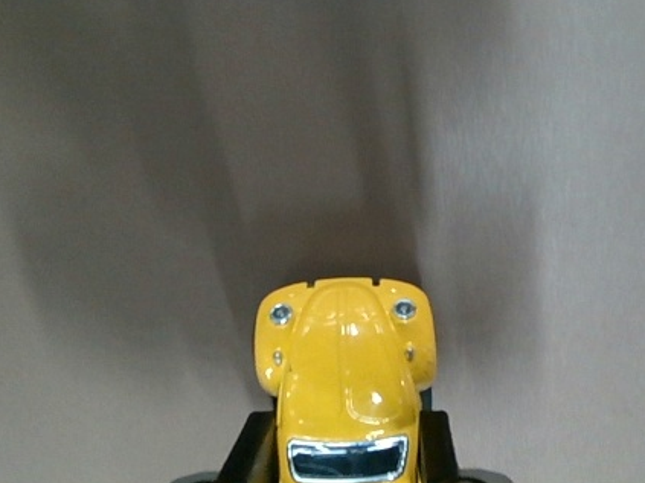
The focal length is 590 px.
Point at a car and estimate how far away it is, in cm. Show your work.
Position in the image: (342, 421)
Edge pixels: (276, 432), (423, 432)
Apparent size = 423 - 276 = 147 px
Real size ≈ 3.5 cm
Depth = focal length × real size / apparent size = 590 × 3.5 / 147 = 14.0 cm
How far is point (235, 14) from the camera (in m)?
0.141
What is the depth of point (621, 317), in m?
0.163
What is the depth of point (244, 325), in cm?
16.8
